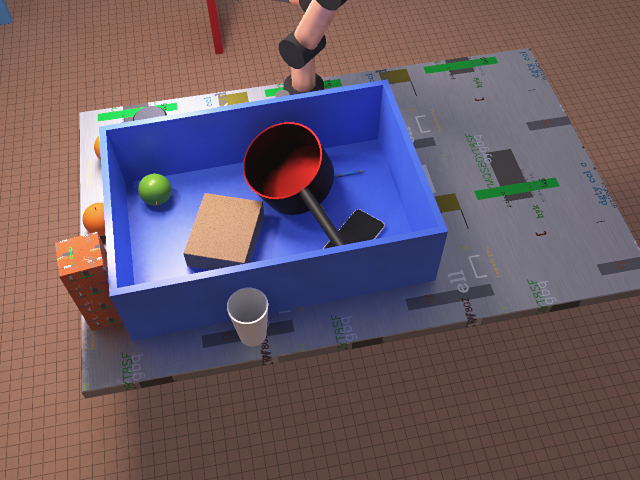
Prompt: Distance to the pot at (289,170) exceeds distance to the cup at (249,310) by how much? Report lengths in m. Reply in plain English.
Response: Measured from the camera, the pot at (289,170) sits behind the cup at (249,310) by 0.20 meters.

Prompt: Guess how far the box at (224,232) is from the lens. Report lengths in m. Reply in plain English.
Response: The camera sees the box at (224,232) at a depth of 1.40 meters.

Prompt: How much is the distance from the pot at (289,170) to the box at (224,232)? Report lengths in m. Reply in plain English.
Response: From the pot at (289,170) to the box at (224,232) it is 0.21 meters.

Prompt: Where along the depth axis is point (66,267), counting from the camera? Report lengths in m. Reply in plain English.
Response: In camera coordinates, point (66,267) has a depth of 1.18 meters.

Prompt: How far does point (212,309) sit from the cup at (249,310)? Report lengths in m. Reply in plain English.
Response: The segment joining the cup at (249,310) and point (212,309) has a length of 0.07 meters.

